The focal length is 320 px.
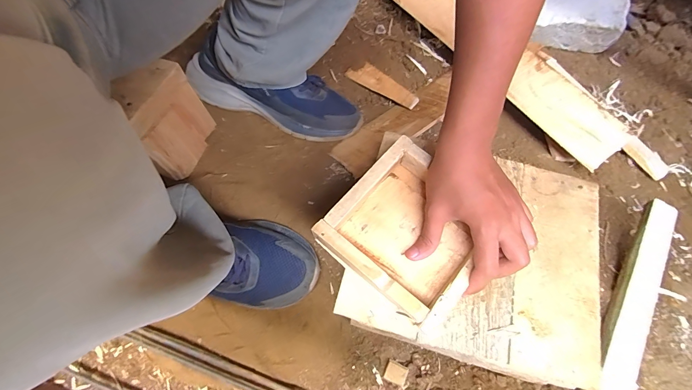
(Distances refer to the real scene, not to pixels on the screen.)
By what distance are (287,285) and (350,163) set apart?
202 mm

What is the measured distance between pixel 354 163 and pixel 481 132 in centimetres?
21.8

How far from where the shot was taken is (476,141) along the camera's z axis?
30.5 centimetres

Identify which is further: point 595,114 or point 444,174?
point 595,114

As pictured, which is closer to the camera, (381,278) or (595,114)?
(381,278)

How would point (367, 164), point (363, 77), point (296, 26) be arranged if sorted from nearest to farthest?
point (296, 26) → point (367, 164) → point (363, 77)

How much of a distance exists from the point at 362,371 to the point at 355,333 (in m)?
0.05

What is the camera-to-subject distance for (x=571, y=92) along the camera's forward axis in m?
0.53

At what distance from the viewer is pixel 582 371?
0.31m

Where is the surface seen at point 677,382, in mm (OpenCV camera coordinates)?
(393, 223, 380)

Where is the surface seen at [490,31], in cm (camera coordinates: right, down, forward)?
(11.3, -12.8, 25.2)

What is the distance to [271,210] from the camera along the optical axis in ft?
1.53

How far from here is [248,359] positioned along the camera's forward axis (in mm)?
440

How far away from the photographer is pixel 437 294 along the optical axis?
331 mm

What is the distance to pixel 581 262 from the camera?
354mm

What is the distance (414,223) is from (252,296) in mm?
223

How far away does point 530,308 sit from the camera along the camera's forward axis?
0.34 meters

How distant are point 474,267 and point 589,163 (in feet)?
1.07

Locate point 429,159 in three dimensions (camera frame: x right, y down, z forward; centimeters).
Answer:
(9.2, -3.9, 35.5)

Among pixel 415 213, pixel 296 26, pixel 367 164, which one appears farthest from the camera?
pixel 367 164

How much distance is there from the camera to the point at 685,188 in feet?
1.79

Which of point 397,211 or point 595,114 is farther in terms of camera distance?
point 595,114

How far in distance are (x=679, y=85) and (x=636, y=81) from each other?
73 millimetres
